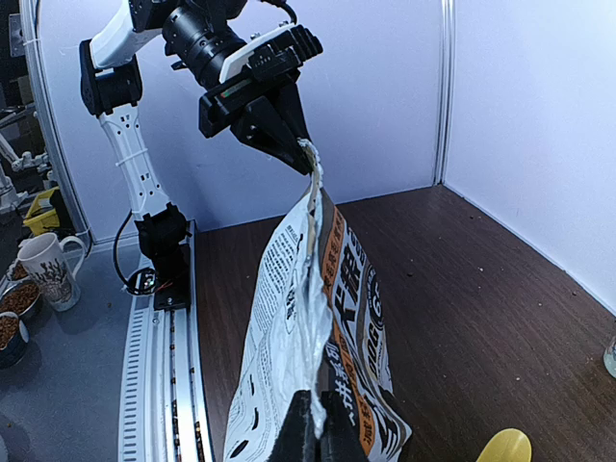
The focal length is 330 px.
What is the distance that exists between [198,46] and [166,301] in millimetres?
441

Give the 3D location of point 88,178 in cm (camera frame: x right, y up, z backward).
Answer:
(-53.3, 12.0, -64.3)

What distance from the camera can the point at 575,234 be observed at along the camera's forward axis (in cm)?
52.8

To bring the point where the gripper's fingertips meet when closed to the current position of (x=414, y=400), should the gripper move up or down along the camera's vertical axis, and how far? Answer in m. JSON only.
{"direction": "down", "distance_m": 0.166}

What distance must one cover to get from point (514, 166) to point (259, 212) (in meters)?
0.64

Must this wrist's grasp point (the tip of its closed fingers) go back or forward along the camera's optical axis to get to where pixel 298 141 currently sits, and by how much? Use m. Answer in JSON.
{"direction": "forward", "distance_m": 0.176}

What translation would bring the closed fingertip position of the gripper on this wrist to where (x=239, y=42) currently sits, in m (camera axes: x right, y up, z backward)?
(-0.068, 0.221, -0.164)

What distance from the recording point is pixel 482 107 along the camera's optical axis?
0.72 metres

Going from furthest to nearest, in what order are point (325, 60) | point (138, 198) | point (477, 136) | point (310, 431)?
1. point (477, 136)
2. point (325, 60)
3. point (138, 198)
4. point (310, 431)

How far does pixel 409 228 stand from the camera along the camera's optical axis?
72.0 centimetres

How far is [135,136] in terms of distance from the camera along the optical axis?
18.32 inches

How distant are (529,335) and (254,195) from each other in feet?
2.20

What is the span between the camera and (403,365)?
41.9 cm

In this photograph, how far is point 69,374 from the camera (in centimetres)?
38.9

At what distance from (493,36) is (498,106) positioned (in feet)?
0.58

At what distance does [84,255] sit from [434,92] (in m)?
0.96

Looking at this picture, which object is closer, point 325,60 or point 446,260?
point 446,260

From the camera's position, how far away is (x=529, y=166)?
2.031 feet

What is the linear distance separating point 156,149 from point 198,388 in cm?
52.4

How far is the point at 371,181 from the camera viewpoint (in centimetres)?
90.0

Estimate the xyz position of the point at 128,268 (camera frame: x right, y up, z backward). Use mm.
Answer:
(-404, -85, -636)

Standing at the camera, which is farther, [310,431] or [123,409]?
[123,409]

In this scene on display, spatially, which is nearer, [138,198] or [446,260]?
[138,198]

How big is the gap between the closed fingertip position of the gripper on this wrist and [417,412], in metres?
0.34

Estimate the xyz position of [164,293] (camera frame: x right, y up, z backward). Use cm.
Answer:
(-27.4, -11.8, -55.3)

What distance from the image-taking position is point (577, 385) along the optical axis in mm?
330

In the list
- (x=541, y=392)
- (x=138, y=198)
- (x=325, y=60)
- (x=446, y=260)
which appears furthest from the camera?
(x=325, y=60)
